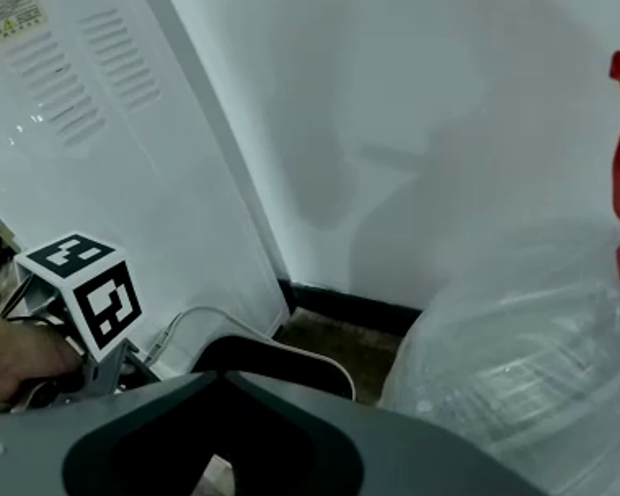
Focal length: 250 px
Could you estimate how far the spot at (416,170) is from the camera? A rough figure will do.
282 mm.
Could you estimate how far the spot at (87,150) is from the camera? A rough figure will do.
164 mm.
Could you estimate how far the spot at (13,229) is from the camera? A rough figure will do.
116 mm.
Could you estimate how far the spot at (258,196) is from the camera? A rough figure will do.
402 mm.
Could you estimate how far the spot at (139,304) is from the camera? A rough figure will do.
160 mm.
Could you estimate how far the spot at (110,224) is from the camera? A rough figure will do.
201 mm.
